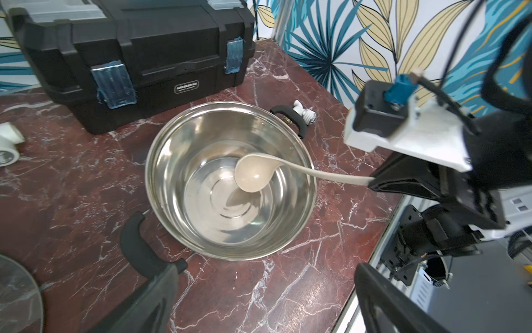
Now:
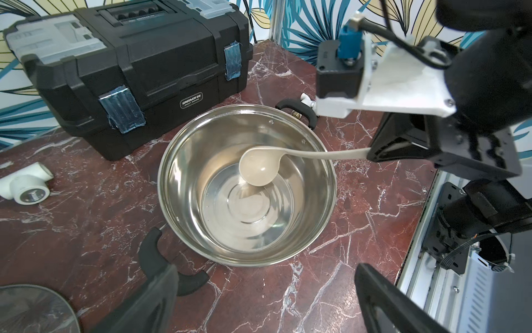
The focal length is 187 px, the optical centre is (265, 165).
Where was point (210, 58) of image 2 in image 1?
[212, 49]
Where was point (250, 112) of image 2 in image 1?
[246, 112]
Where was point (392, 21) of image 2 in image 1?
[386, 49]
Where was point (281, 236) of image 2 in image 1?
[257, 234]
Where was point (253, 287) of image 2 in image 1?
[225, 278]
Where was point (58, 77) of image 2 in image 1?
[49, 39]
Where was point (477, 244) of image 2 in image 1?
[425, 262]
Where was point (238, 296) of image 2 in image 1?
[210, 286]
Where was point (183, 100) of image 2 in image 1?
[178, 86]
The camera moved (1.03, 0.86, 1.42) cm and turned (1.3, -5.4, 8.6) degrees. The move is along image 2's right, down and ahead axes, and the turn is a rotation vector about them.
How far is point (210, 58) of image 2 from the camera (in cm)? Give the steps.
In image 1: (212, 49)
Lens distortion: small, but non-square pixels can throw off triangulation
Estimated depth ≈ 40.5 cm
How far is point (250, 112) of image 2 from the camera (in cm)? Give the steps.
In image 1: (246, 112)
Lens distortion: small
Corrected for the turn = (246, 112) rotated by (-1.3, 5.4, -8.6) degrees = (256, 119)
Disparity in y = 119 - 112 = 7 px, too small to triangulate
Estimated depth ≈ 35.3 cm
